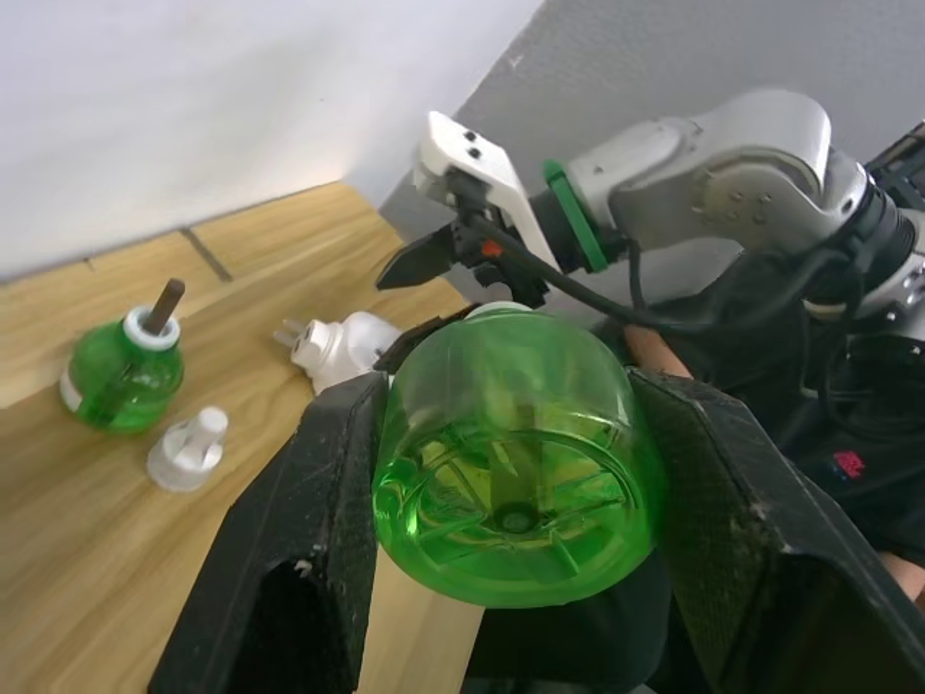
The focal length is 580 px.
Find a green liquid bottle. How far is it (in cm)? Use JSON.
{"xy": [508, 434], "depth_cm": 7.7}
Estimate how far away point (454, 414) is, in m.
0.081
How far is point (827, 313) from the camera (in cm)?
29.3
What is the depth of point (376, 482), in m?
0.085
